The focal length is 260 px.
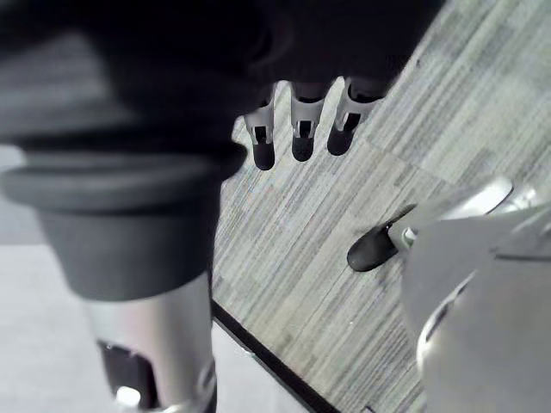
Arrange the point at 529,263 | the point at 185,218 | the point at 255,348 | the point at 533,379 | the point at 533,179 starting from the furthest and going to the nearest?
1. the point at 255,348
2. the point at 533,179
3. the point at 529,263
4. the point at 533,379
5. the point at 185,218

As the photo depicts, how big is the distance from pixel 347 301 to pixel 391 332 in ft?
0.337

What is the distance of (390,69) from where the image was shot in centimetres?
7.4

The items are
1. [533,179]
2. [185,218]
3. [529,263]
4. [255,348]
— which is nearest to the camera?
[185,218]

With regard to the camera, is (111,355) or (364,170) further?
(364,170)

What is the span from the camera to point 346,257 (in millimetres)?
585

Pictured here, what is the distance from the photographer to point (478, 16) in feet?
1.712

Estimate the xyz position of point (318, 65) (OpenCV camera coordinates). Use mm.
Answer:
(12, -36, 63)

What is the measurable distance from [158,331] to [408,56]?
96 millimetres

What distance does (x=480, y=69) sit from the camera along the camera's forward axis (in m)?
0.512

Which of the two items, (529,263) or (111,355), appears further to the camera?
(529,263)

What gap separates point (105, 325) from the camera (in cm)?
6.1

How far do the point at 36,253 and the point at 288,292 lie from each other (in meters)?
0.542

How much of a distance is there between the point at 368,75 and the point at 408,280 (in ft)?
0.584

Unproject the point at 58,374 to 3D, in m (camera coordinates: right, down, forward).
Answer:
(-0.292, 0.222, 0.357)

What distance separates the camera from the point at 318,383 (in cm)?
59.4

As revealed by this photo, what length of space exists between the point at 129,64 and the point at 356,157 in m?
0.606

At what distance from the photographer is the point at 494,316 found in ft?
0.385

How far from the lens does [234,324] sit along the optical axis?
67.7cm

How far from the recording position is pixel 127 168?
47 millimetres

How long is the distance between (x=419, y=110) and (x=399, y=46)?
1.940 feet

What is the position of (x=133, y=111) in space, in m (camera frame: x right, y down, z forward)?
(-0.022, -0.017, 0.043)

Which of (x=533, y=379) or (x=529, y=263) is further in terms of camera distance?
(x=529, y=263)
